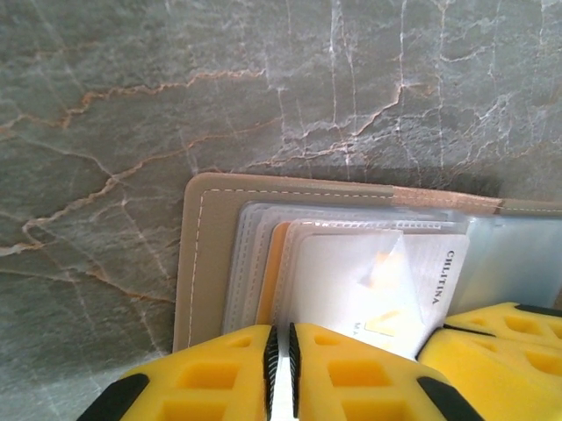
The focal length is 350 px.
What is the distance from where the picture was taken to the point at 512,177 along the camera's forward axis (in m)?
0.137

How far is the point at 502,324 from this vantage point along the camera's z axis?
114 mm

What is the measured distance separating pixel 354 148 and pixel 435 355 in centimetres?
7.1

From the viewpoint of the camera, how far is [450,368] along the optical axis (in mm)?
105

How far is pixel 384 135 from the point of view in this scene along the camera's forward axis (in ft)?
0.323

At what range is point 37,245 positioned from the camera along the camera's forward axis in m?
0.069

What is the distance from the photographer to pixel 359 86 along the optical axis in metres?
0.088

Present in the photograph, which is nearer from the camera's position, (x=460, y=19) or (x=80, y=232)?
(x=80, y=232)

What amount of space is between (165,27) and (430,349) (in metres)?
0.116

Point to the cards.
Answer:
[351, 281]

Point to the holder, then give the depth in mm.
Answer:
[198,264], 86 mm

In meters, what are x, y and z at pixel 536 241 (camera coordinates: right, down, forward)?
(0.104, 0.012, 0.138)

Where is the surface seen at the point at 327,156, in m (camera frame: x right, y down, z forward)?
(0.014, -0.015, 0.092)

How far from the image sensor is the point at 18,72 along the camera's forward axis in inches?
2.26

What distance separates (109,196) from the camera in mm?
72

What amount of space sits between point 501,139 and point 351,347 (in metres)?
0.099

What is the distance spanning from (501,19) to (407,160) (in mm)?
49

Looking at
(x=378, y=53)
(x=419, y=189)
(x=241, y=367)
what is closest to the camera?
(x=241, y=367)

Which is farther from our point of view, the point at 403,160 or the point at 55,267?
the point at 403,160
